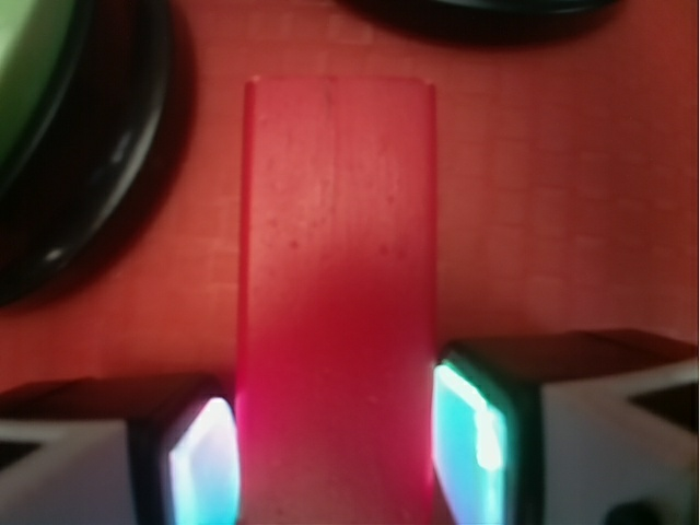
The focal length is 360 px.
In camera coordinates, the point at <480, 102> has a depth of 7.8 cm.
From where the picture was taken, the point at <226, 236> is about 7.7 cm away.
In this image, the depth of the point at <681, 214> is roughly 7.7 cm.
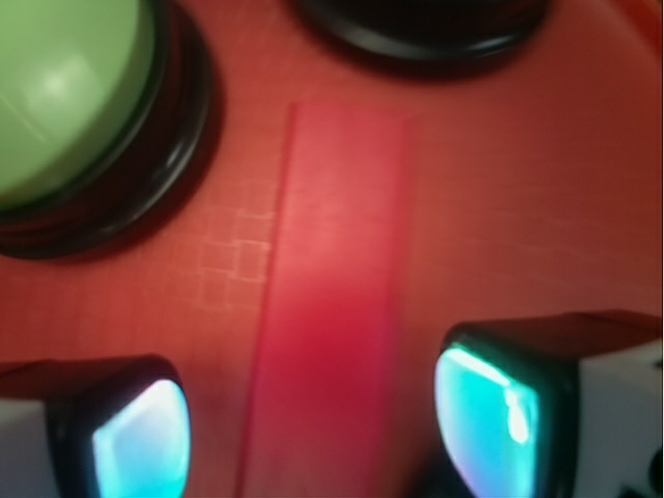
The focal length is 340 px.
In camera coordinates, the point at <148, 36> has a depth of 7.2 cm.
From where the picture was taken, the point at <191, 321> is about 8.9 cm away.
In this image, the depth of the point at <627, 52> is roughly 10.0 cm.
